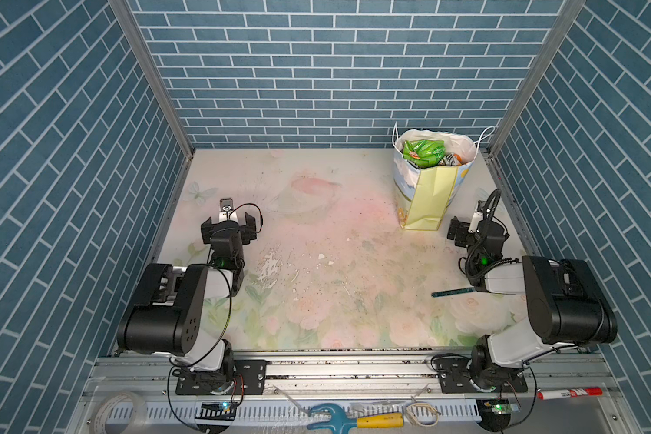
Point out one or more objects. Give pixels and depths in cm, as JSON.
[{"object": "aluminium base rail", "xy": [388, 379], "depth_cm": 76.3}]
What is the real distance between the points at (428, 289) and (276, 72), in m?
0.806
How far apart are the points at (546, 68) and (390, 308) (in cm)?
86.2
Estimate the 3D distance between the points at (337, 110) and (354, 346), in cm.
74.9
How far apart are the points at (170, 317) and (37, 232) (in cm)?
39.5
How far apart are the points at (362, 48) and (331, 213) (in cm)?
52.8
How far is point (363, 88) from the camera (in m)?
1.079
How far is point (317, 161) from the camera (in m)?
1.234
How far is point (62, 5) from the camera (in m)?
0.691
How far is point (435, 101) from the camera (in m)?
1.118
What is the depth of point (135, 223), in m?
0.939
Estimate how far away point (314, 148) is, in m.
1.266
